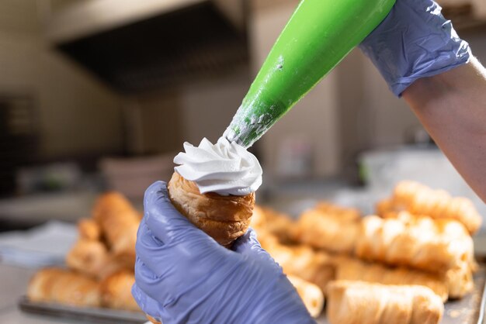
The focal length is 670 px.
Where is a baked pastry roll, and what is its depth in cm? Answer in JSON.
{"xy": [415, 243], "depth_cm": 57.6}
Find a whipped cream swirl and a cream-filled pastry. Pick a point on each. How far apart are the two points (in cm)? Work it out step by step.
Whipped cream swirl: pixel (220, 167), depth ≈ 42.2 cm
Cream-filled pastry: pixel (216, 187), depth ≈ 42.2 cm
Gap across the image ≈ 1.3 cm
Depth gap = 42.2 − 42.2 = 0.0 cm
Total distance = √(gap across the image² + depth gap²) = √(1.3² + 0.0²) = 1.3 cm
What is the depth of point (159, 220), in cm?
41.5
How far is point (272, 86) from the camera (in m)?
0.418
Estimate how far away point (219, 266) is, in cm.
39.7
